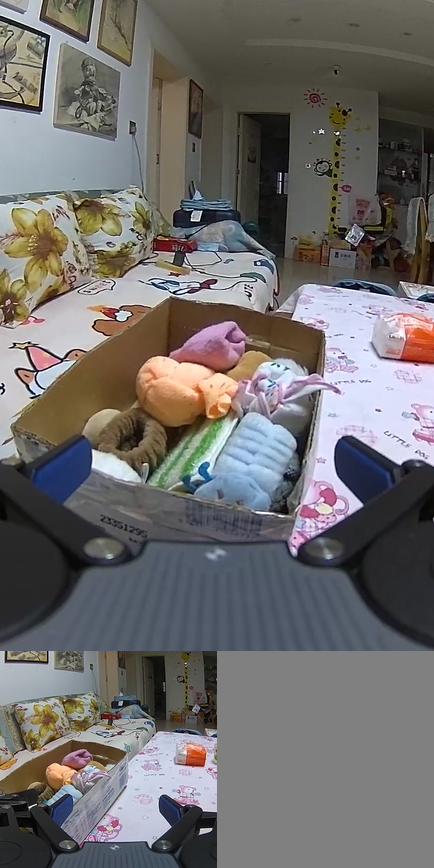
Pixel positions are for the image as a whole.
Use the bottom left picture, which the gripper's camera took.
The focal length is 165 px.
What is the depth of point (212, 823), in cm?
7.7
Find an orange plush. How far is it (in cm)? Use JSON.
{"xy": [57, 775], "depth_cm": 34.7}
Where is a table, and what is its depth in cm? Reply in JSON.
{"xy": [191, 785], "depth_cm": 43.4}
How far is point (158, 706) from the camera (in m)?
4.59
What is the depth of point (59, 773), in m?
0.35
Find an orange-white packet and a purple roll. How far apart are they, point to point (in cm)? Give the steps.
Orange-white packet: pixel (190, 753), depth ~ 54.3 cm
Purple roll: pixel (78, 757), depth ~ 37.3 cm
Difference in the image plane ~ 35.2 cm
Depth difference = 54.3 - 37.3 = 17.0 cm
Straight-line distance = sqrt(difference in the image plane**2 + depth difference**2) = sqrt(35.2**2 + 17.0**2) = 39.1 cm
